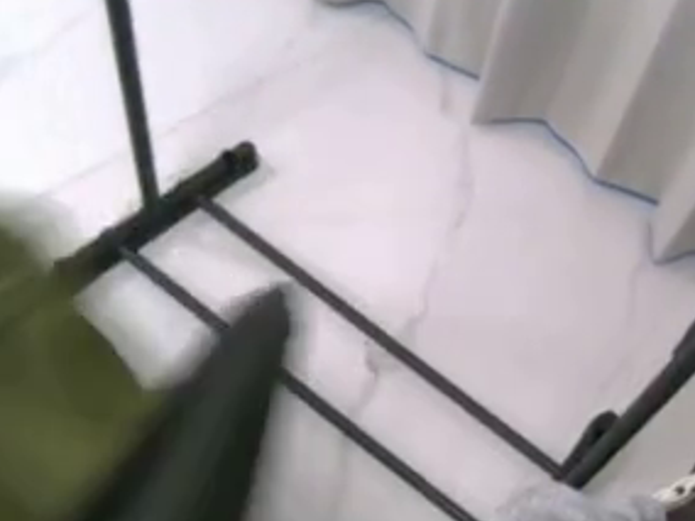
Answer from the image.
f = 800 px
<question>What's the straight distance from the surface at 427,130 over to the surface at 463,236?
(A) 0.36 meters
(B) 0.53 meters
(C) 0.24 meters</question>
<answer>C</answer>
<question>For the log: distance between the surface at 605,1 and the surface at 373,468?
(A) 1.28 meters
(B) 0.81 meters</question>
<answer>B</answer>
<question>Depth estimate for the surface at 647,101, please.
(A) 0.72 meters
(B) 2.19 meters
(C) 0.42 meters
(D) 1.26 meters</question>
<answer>D</answer>
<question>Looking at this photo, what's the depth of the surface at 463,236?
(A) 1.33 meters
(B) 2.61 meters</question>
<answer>A</answer>
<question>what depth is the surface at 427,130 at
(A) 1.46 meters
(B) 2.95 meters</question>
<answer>A</answer>
